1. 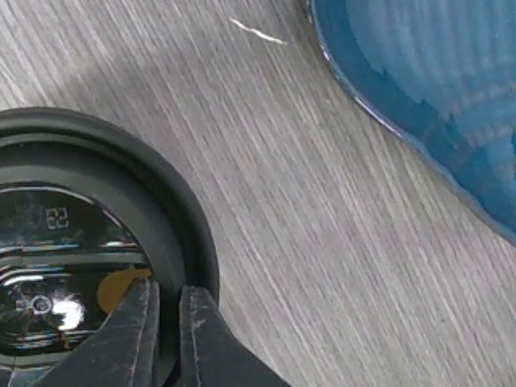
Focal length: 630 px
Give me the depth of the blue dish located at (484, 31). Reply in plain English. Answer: Looking through the camera, the blue dish located at (484, 31) is about 27.7 cm away.
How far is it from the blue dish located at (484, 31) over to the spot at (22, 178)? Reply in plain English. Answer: Taking depth into account, the blue dish located at (484, 31) and the spot at (22, 178) are 21.3 cm apart.
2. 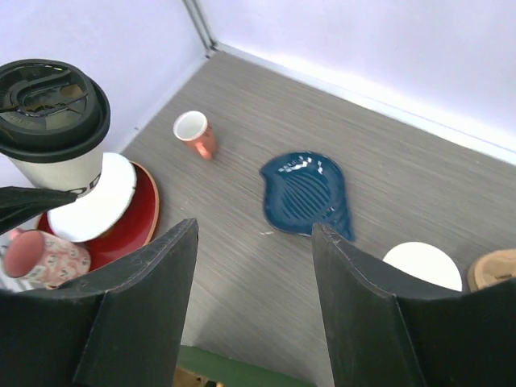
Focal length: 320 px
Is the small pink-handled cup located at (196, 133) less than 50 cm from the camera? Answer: No
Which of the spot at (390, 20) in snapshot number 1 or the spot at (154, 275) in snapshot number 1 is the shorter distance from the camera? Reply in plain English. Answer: Of the spot at (390, 20) in snapshot number 1 and the spot at (154, 275) in snapshot number 1, the one in front from the camera's view is the spot at (154, 275) in snapshot number 1.
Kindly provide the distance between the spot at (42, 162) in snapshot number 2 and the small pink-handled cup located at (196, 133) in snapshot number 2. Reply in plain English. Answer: The distance of the spot at (42, 162) in snapshot number 2 from the small pink-handled cup located at (196, 133) in snapshot number 2 is about 41.9 cm.
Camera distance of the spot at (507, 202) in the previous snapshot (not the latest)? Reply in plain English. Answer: In camera coordinates, the spot at (507, 202) in the previous snapshot (not the latest) has a depth of 27.5 cm.
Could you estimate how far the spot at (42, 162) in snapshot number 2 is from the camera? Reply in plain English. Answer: The depth of the spot at (42, 162) in snapshot number 2 is 22.3 cm.
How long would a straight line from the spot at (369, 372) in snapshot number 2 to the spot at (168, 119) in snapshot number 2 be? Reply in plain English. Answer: The segment joining the spot at (369, 372) in snapshot number 2 and the spot at (168, 119) in snapshot number 2 has a length of 76.7 cm.
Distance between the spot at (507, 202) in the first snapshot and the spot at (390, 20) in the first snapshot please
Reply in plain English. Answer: The distance separating the spot at (507, 202) in the first snapshot and the spot at (390, 20) in the first snapshot is roughly 8.9 cm.
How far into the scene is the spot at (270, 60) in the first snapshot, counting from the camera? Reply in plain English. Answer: Seen from the camera, the spot at (270, 60) in the first snapshot lies at a depth of 27.1 cm.
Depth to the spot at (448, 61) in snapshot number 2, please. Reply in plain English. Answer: The distance between the camera and the spot at (448, 61) in snapshot number 2 comes out to 49.3 cm.
